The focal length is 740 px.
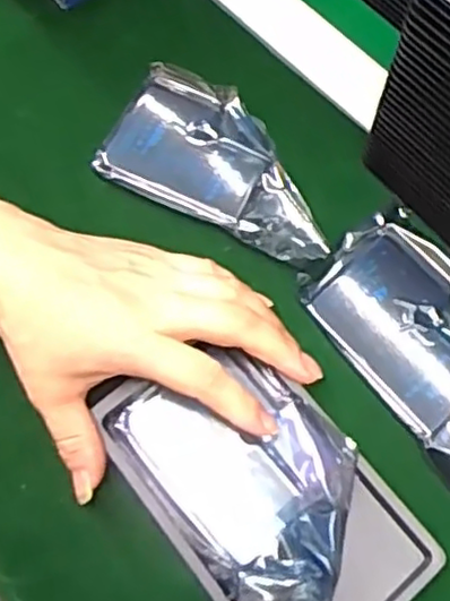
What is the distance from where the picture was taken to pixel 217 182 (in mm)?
423

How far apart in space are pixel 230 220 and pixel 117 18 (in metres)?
0.168

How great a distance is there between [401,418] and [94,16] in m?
0.317

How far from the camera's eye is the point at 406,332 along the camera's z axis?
0.388 meters

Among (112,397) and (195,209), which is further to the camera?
(195,209)

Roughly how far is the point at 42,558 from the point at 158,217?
0.179 metres

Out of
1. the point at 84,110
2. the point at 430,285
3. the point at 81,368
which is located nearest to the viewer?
the point at 81,368

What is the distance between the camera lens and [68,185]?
0.433 m

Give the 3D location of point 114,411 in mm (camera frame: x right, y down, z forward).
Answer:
(-53, 53, 380)

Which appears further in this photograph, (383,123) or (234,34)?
(234,34)

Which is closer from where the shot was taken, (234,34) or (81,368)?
(81,368)

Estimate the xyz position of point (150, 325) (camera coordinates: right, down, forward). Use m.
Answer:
(-0.035, 0.010, 0.359)

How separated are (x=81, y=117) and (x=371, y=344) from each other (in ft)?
0.718

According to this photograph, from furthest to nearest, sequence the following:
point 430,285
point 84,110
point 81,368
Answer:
point 84,110, point 430,285, point 81,368

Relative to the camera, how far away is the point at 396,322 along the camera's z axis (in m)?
0.391

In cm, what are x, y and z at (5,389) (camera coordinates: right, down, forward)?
(-11.1, 4.3, 39.3)

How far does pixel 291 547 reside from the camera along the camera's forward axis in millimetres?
361

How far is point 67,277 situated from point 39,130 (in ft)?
0.421

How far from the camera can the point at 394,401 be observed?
0.381 meters

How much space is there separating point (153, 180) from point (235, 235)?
0.198 ft

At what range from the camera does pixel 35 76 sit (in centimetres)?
45.5

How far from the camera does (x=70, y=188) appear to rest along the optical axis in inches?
17.02

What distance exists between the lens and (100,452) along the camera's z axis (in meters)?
0.365
